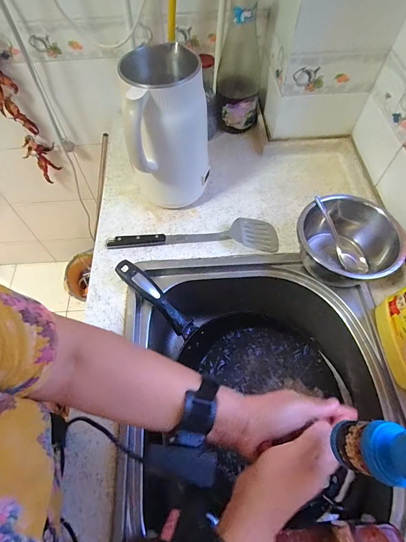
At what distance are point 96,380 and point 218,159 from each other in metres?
0.60

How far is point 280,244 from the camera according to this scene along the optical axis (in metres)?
0.62

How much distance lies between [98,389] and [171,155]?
1.331 feet

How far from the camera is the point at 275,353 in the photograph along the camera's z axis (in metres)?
0.62

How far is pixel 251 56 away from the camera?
69.0cm

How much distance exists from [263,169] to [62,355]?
1.992 feet

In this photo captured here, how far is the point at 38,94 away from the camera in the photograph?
2.508 feet

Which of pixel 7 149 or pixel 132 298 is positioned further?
pixel 7 149

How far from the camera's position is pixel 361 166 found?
0.70 m

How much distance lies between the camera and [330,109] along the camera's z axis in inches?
26.23

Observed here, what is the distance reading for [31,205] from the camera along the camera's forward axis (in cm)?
113.3

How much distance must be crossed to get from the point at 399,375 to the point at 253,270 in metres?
0.28

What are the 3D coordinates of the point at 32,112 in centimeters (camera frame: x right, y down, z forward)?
(-45.5, -42.5, 78.7)

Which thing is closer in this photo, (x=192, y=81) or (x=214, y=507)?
(x=214, y=507)

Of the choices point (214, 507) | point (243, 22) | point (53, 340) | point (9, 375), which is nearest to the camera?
point (9, 375)

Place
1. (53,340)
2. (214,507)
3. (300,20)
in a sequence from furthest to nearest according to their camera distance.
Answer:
(300,20) → (214,507) → (53,340)

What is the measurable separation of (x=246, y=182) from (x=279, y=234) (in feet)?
0.53

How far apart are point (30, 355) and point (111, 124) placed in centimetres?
75.0

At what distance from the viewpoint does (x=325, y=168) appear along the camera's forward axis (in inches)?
27.78

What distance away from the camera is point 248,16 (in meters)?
0.57

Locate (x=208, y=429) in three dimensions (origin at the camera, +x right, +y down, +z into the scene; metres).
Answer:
(0.005, 0.165, 0.330)

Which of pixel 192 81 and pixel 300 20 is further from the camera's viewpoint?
pixel 300 20

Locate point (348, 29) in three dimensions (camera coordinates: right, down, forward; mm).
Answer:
(261, -436, 535)
